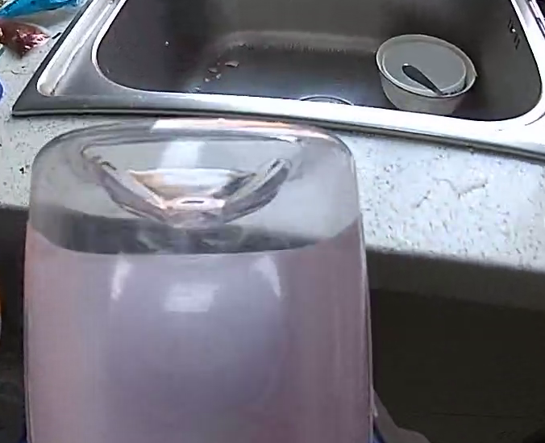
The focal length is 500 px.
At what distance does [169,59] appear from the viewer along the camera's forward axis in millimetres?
574

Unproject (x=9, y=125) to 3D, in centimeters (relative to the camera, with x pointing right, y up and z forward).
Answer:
(-20.3, 7.9, 34.0)

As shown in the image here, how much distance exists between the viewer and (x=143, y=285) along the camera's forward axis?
78 millimetres

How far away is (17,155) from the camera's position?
321 mm

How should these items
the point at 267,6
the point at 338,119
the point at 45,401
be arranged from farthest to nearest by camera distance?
the point at 267,6 → the point at 338,119 → the point at 45,401

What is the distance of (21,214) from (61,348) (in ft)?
0.84

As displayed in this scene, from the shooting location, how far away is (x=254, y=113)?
1.054 feet

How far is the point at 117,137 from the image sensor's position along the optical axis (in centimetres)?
8.6

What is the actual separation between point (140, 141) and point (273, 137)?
0.079 ft

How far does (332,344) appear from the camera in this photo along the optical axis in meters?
0.08

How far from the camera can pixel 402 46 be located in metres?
0.58

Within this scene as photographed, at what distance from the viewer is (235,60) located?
666 millimetres

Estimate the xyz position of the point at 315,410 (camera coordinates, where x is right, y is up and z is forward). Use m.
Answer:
(0.008, -0.032, 0.080)

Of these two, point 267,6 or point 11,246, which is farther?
point 267,6

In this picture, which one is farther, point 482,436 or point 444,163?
point 482,436

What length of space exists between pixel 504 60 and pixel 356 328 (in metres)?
0.47

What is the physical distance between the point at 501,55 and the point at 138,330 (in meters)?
0.52

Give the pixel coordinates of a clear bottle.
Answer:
(194, 394)
